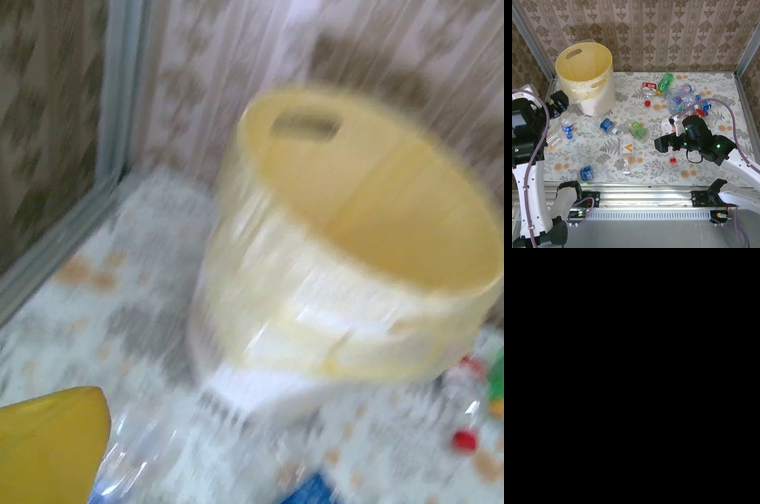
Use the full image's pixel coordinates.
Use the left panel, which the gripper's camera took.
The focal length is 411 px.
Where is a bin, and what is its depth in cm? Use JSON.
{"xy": [310, 305], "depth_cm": 27.5}
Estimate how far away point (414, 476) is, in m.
0.514
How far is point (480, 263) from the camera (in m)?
0.377
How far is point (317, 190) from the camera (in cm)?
51.5
